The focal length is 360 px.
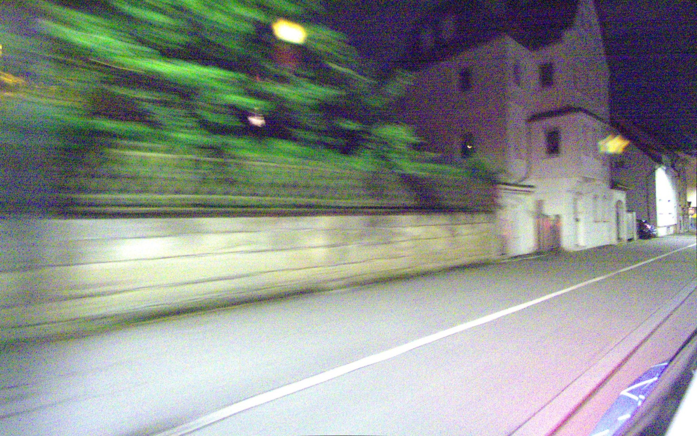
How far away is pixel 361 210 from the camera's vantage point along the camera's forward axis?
743 cm

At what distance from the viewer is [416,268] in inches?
337

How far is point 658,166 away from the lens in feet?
89.8

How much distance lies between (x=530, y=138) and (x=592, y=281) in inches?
377

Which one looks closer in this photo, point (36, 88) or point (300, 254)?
point (36, 88)

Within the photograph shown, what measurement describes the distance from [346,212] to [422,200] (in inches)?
102

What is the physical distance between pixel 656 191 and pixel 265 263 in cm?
3314

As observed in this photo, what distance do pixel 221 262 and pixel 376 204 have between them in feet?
12.0

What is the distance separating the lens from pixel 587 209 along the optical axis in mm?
16380

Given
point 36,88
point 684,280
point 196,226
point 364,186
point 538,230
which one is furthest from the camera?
point 538,230

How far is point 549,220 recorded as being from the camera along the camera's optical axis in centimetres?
1377

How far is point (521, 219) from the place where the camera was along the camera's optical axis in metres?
13.3

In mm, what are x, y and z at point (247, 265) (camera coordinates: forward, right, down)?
(5790, -1550, 790)

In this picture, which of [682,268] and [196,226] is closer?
[196,226]

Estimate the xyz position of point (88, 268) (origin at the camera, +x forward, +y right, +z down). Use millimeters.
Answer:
(4444, -3147, 645)

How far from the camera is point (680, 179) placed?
108 feet

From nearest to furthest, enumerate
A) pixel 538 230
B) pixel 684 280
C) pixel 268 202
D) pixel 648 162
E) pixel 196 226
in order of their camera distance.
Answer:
pixel 196 226 → pixel 268 202 → pixel 684 280 → pixel 538 230 → pixel 648 162

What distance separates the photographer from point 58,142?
437 cm

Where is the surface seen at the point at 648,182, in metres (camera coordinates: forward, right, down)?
(27.84, 23.54, -2.29)

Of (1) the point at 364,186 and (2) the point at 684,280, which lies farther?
(2) the point at 684,280

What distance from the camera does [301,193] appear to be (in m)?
7.18

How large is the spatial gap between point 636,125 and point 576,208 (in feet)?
94.0

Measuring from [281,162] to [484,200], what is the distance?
6.80 meters
